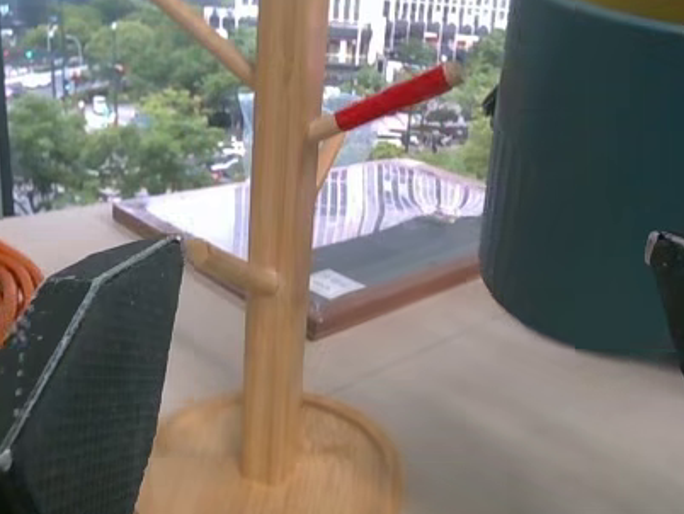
Prompt: Compare the red-tipped peg at (392, 96) with the surface at (143, 375): which one is closer to the camera? Answer in JSON.
Response: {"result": "surface at (143, 375)"}

Prompt: Taking 190 millimeters as the threshold, is the surface at (310, 456) beyond it from the camera? Answer in JSON.
Response: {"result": true}

Prompt: In the actual world, the red-tipped peg at (392, 96) is how far from the surface at (310, 456) in millimeters? Answer in JSON.
Response: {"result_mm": 164}

Prompt: Work out how far the surface at (143, 375) is from the surface at (233, 436). (in millimeters) Answer in JSON.
Response: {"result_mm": 248}

Prompt: Given the surface at (208, 394) and the surface at (256, 433), return the one closer to the camera. Answer in JSON.
Response: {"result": "surface at (256, 433)"}

Prompt: How far does the camera sit from the surface at (233, 436) in millimeters? Answer in JSON.
Response: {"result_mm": 321}

Prompt: Kindly provide the distance between the surface at (48, 332) and the surface at (256, 433). (in millimeters) Answer in JSON.
Response: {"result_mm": 230}

Prompt: Depth check: is the surface at (48, 332) in front of the surface at (410, 458) from the camera's point of view? Answer in JSON.
Response: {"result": true}

